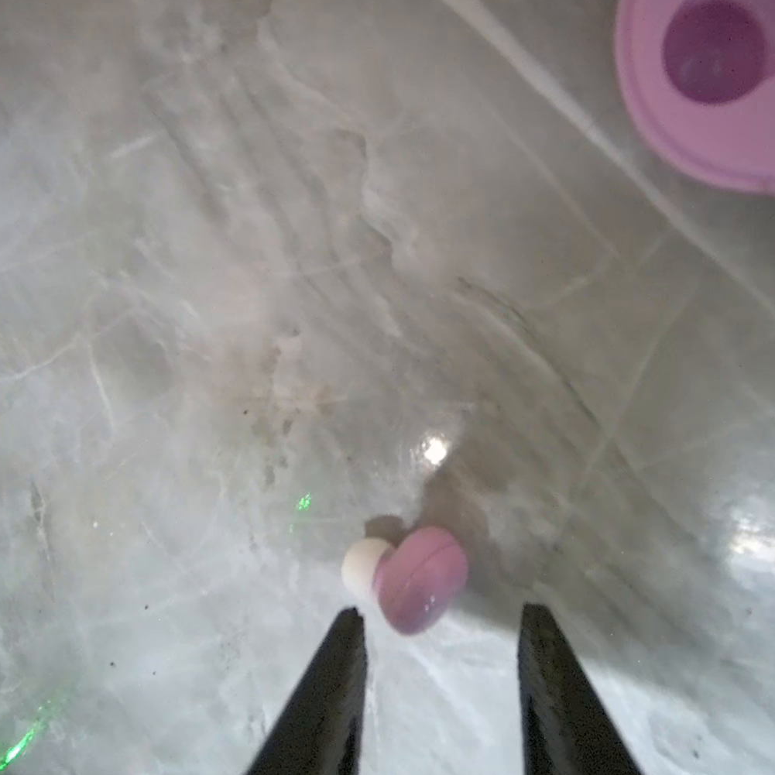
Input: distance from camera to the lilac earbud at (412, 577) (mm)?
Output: 105 mm
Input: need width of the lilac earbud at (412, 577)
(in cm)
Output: 2 cm
